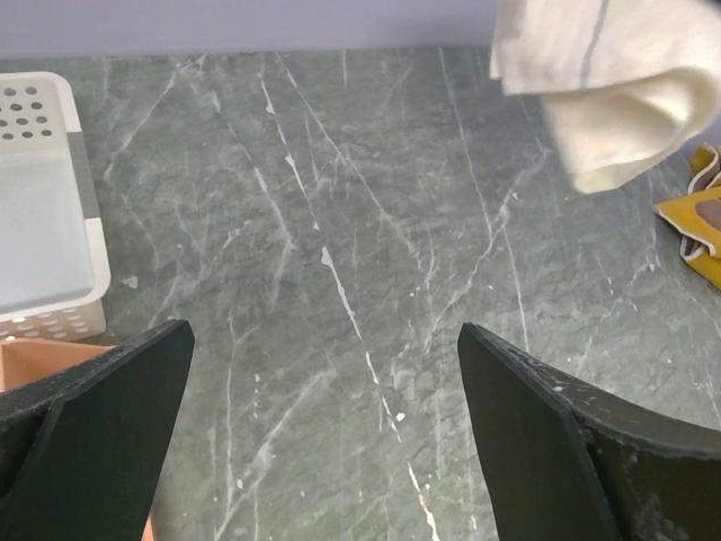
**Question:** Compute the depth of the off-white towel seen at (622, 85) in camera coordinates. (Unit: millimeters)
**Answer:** It's about 325 mm away.

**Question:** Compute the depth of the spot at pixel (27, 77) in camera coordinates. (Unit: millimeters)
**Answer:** Somewhere near 371 mm.

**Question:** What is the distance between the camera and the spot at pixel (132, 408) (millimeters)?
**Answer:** Roughly 106 mm from the viewpoint.

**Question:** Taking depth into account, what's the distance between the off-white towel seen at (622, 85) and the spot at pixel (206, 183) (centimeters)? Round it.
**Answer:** Roughly 36 cm.

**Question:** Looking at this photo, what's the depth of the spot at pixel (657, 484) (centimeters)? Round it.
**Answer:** Roughly 6 cm.

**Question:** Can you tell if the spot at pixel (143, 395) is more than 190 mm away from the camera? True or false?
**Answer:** false

